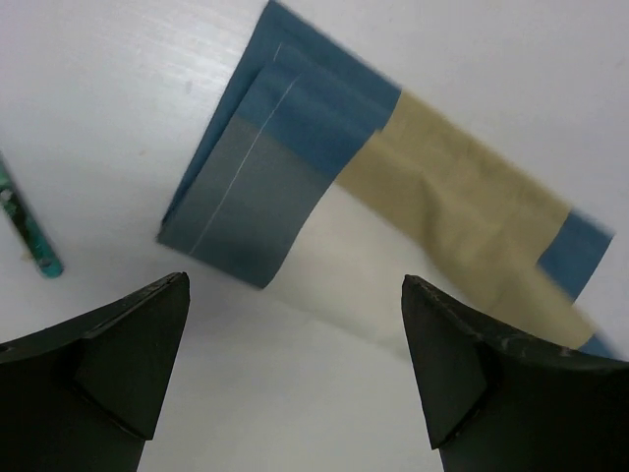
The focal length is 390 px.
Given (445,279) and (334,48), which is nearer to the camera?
(334,48)

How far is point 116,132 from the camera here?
9.68 inches

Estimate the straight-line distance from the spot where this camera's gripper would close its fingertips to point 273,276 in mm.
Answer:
149

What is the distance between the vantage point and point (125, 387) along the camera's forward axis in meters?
0.100

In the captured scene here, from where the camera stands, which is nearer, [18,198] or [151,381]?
[151,381]

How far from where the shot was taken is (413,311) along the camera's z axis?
0.432 ft

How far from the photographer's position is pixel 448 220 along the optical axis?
0.320 metres

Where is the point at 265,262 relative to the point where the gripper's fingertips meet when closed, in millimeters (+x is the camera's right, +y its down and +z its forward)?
(-26, 0, 142)

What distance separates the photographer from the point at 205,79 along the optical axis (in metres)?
0.251

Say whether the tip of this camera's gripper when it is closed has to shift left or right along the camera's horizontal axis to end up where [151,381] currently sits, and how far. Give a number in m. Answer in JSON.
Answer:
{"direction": "left", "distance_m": 0.042}

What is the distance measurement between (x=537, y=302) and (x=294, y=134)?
0.909 feet

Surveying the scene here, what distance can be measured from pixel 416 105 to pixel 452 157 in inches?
2.07

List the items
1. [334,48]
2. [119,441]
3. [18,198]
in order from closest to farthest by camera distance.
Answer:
[119,441] < [18,198] < [334,48]

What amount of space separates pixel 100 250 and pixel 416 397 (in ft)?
0.977

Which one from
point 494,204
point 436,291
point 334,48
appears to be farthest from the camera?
point 494,204

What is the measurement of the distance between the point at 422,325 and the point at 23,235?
0.250m

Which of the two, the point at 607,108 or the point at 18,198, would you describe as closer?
the point at 18,198

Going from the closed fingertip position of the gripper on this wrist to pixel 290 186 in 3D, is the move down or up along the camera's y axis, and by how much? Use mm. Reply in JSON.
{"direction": "up", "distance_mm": 56}

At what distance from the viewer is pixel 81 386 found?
0.265 feet

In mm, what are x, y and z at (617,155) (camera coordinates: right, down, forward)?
(286, -77, 352)

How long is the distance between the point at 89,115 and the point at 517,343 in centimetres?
26.1

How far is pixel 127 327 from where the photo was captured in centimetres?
10.0

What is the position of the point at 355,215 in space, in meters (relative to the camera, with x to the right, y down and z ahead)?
(0.038, -0.019, 0.301)

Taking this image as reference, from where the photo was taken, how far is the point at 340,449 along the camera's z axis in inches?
13.89

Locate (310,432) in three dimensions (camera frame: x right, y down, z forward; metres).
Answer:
(0.003, 0.170, 0.339)

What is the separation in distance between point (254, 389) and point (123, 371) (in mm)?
235

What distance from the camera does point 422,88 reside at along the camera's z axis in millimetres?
289
